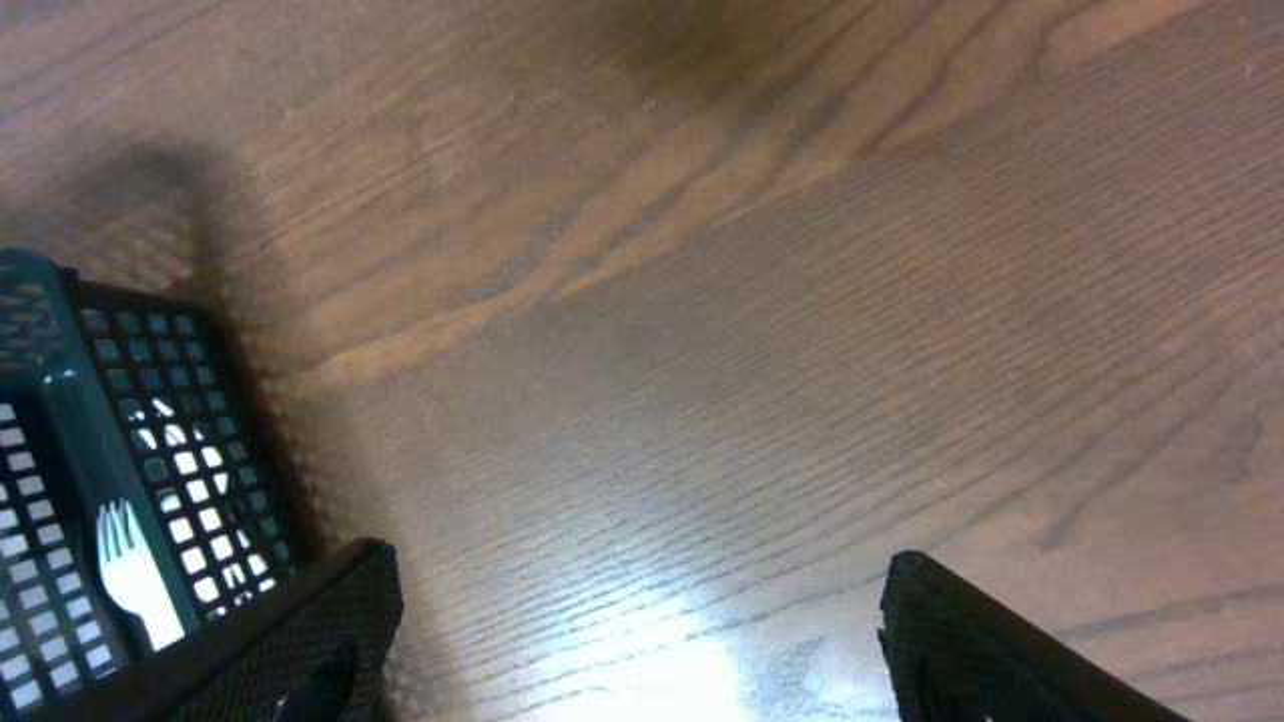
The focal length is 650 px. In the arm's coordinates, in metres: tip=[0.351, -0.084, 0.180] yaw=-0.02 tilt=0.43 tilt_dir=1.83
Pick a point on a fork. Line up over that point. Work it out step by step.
Fork: pixel (127, 564)
Where the gripper would land: (691, 432)
Gap right in the image ~ -0.263 m
Gap up in the image ~ -0.067 m
Image right, in the arm's axes = (cos(yaw), sin(yaw)) = (cos(-0.02), sin(-0.02)) = (1.000, -0.020)
Image up, in the arm's axes = (-sin(yaw), cos(yaw)) = (0.020, 1.000)
Move = gap right * image right + gap up * image up = -0.263 * (1.000, -0.020) + (-0.067) * (0.020, 1.000) = (-0.264, -0.062) m
Target = tip + move = (0.351, -0.084) + (-0.264, -0.062) = (0.087, -0.146) m
Distance to move = sqrt((-0.264)**2 + (-0.062)**2) = 0.271 m
Lined up to begin with (within 0.02 m)? 0.271 >= 0.02, so no
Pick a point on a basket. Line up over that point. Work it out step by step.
Basket: pixel (127, 420)
Where the gripper would land: (691, 432)
Gap right in the image ~ -0.197 m
Gap up in the image ~ 0.009 m
Image right, in the arm's axes = (cos(yaw), sin(yaw)) = (cos(-0.02), sin(-0.02)) = (1.000, -0.020)
Image up, in the arm's axes = (-sin(yaw), cos(yaw)) = (0.020, 1.000)
Move = gap right * image right + gap up * image up = -0.197 * (1.000, -0.020) + 0.009 * (0.020, 1.000) = (-0.197, 0.013) m
Target = tip + move = (0.351, -0.084) + (-0.197, 0.013) = (0.154, -0.071) m
Distance to move = sqrt((-0.197)**2 + 0.013**2) = 0.197 m
Lined up to begin with (within 0.02 m)? 0.197 >= 0.02, so no
